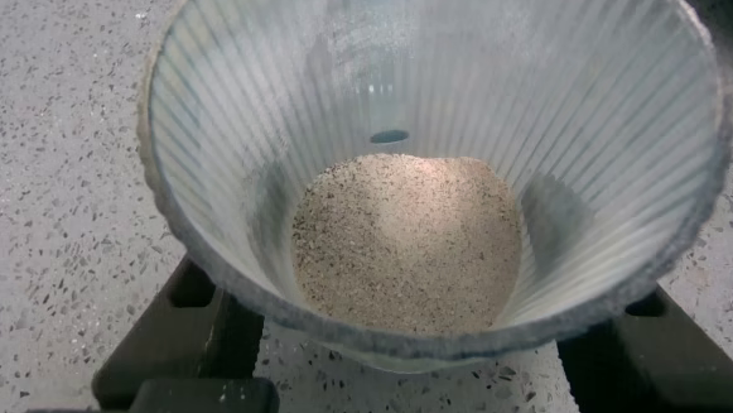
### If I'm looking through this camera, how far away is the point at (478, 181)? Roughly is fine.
approximately 164 mm

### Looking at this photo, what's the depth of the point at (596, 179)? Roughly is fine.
approximately 104 mm

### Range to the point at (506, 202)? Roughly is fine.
approximately 160 mm

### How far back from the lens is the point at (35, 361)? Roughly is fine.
approximately 153 mm

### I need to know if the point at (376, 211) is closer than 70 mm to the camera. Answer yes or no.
no

